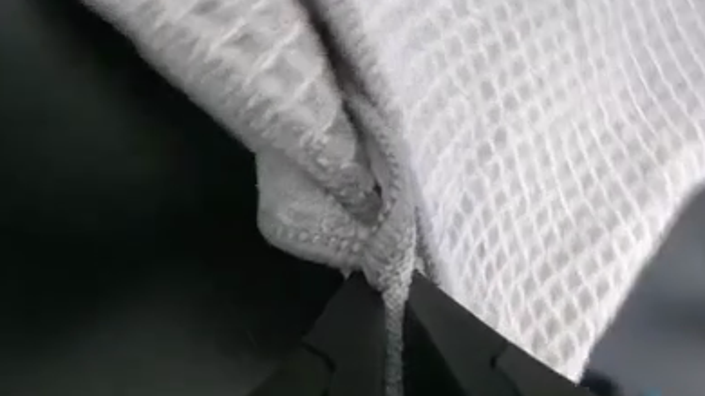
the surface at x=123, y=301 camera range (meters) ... 0.114
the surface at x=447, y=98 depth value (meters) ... 0.145
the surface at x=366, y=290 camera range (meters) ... 0.094
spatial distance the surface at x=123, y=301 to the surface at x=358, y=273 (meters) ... 0.048
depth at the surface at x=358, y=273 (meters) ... 0.102
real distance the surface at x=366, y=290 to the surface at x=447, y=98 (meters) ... 0.068
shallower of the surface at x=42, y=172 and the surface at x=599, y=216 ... surface at x=42, y=172
